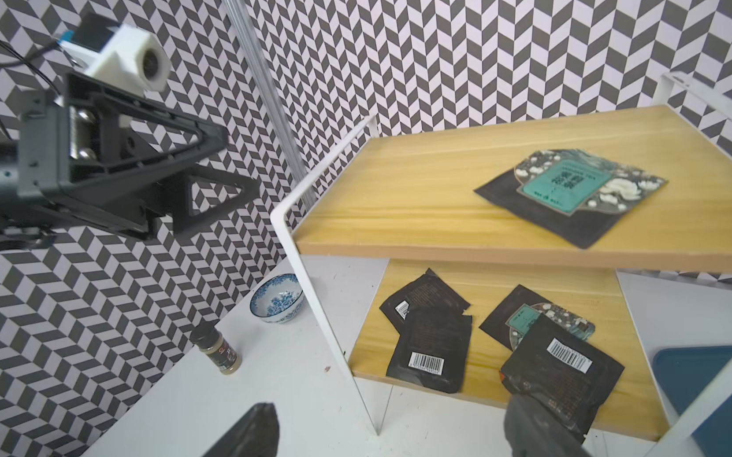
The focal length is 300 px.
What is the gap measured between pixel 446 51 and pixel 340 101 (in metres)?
0.256

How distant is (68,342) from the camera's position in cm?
50.8

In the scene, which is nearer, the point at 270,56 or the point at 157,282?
the point at 157,282

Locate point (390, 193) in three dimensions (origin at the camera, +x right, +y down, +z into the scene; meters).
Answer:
(0.021, -0.026, 0.240)

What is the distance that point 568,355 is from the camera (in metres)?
0.273

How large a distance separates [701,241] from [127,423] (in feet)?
2.576

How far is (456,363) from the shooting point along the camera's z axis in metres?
0.296

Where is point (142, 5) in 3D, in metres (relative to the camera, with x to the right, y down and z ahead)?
(-0.404, -0.375, 0.553)

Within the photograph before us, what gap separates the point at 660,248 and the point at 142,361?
31.17 inches

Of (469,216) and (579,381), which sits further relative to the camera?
(579,381)

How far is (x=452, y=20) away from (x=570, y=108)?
22.9cm

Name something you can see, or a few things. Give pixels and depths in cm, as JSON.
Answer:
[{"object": "shelf", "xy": [408, 184], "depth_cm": 24.4}]

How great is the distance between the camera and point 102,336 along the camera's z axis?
54.4 centimetres

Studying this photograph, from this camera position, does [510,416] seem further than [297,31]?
No

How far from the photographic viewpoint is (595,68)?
1.406 ft

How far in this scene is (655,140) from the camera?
0.709ft

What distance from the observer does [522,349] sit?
0.287 m

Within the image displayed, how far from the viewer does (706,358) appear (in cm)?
39.8
